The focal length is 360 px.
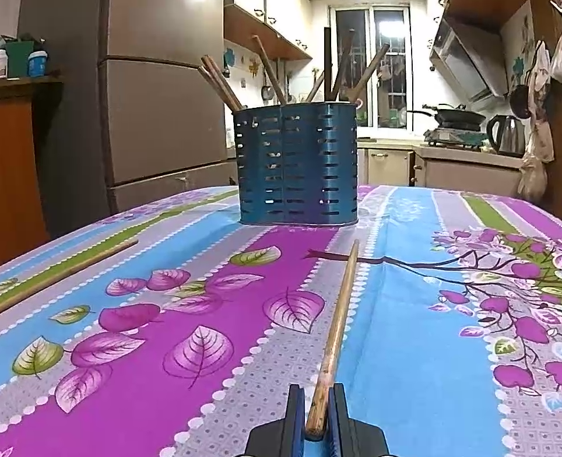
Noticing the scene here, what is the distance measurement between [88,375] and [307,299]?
0.441 ft

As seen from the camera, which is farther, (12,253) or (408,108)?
(408,108)

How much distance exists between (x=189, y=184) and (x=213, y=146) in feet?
0.67

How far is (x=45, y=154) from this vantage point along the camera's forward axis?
0.97 m

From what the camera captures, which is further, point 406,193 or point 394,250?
point 406,193

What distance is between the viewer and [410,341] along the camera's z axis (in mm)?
159

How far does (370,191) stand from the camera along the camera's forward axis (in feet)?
2.15

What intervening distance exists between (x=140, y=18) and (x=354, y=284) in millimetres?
1001

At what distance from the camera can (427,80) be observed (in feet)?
9.93

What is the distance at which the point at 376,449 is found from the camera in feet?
0.24

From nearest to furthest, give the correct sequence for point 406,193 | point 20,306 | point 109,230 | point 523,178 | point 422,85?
point 20,306, point 109,230, point 406,193, point 523,178, point 422,85

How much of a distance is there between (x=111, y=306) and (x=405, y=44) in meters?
3.66

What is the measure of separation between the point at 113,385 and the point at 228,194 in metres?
0.60

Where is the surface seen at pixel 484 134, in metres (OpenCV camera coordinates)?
(1.152, -0.607, 1.822)

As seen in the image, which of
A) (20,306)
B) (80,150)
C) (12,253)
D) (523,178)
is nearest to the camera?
(20,306)

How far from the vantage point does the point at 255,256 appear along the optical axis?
30.7 centimetres

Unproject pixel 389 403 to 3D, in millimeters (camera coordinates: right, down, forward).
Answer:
(41, 65, 119)

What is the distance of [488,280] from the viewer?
0.734ft

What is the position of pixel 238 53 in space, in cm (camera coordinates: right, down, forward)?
(-36.1, -144.2, 267.7)

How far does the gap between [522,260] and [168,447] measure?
0.30 metres

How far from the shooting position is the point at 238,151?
1.402ft

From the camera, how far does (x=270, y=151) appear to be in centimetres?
40.4

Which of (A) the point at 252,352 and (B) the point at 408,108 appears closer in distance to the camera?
(A) the point at 252,352
